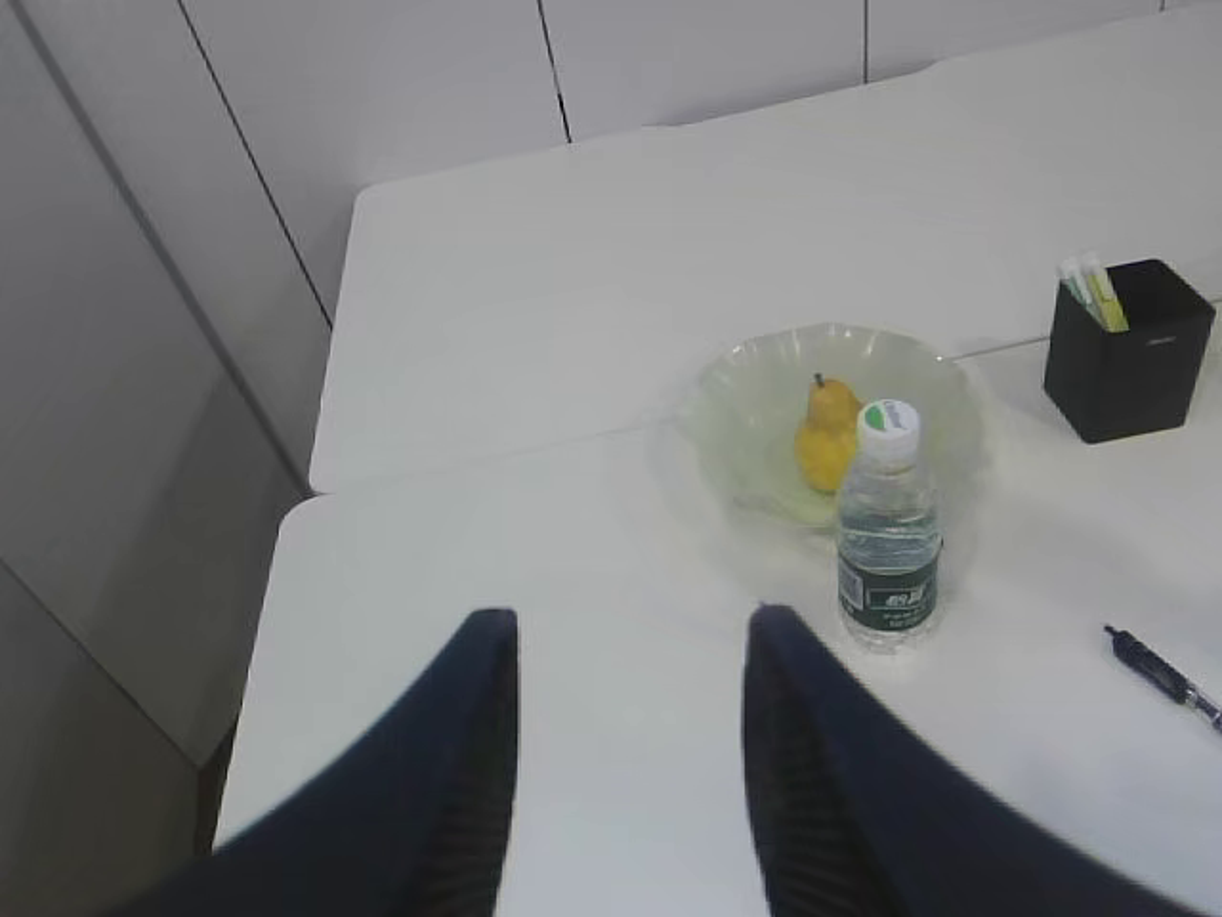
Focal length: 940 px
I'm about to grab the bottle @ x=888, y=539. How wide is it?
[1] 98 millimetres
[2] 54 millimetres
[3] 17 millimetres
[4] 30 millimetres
2

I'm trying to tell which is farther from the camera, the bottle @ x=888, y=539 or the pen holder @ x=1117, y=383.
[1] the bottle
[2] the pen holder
2

